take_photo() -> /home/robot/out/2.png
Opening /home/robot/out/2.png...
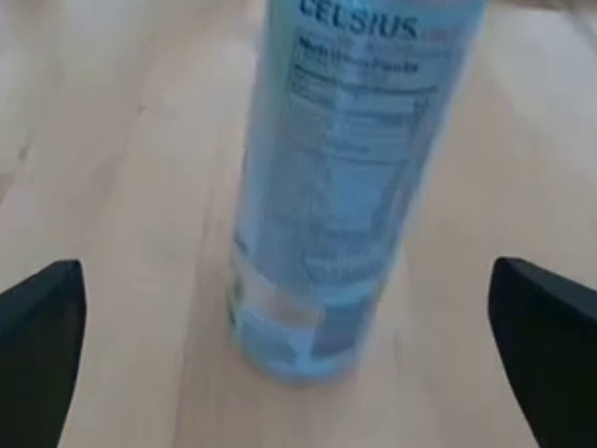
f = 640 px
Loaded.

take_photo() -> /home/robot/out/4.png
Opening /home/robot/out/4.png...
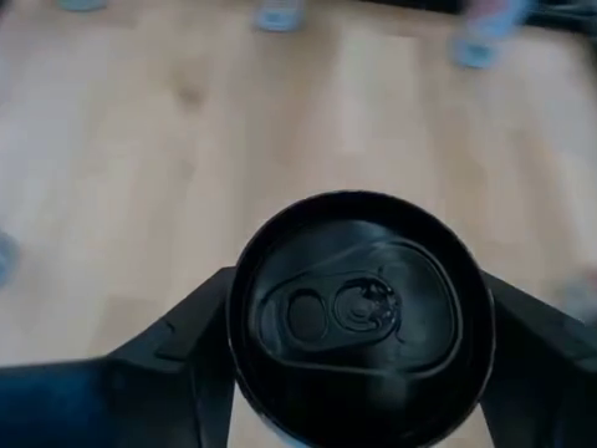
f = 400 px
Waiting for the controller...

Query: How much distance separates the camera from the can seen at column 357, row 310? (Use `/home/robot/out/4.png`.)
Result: 3.2 in
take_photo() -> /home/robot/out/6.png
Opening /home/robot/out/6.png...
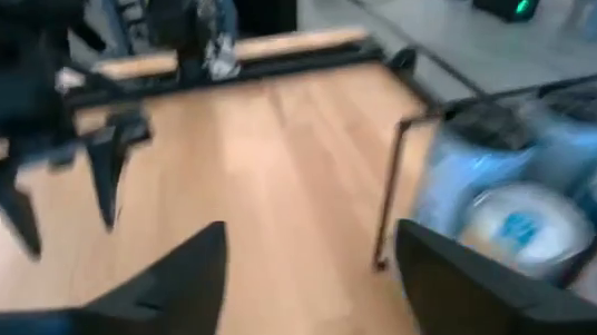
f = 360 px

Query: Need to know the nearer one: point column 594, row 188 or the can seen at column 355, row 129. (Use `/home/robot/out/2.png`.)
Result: the can seen at column 355, row 129
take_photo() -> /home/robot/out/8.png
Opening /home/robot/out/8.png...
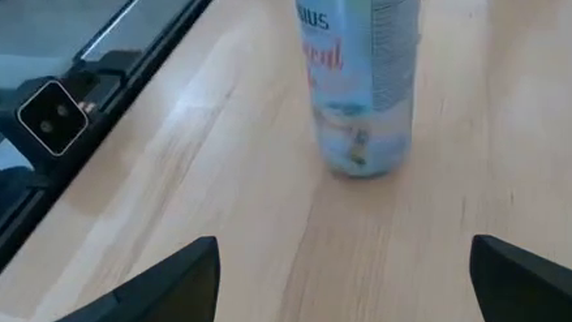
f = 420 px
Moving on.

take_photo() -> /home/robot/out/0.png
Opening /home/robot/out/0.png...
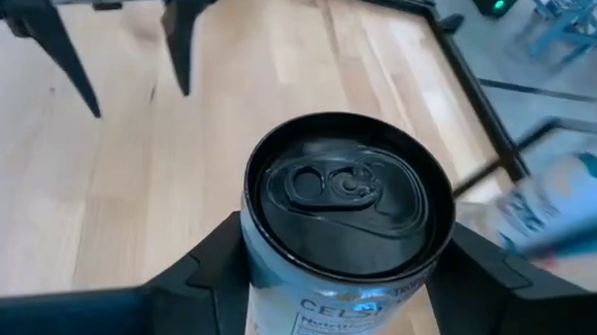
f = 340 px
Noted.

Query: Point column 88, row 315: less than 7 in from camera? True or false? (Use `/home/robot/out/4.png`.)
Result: false
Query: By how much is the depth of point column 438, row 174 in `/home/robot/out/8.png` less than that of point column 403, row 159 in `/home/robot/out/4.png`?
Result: 6.7 in
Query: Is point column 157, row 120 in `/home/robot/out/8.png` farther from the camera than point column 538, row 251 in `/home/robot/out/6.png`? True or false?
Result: true
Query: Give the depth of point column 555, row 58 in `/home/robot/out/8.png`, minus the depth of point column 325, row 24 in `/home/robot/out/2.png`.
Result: 5.0 in
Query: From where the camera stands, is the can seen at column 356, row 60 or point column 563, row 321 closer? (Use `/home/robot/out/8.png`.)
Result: point column 563, row 321
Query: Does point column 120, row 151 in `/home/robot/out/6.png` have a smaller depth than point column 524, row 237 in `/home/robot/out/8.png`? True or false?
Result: false
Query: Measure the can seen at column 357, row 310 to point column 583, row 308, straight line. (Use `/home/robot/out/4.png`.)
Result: 13.4 in
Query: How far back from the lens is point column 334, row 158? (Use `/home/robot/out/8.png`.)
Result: 9.7 in
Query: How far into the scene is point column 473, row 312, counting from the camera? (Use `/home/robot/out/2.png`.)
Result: 11.3 in
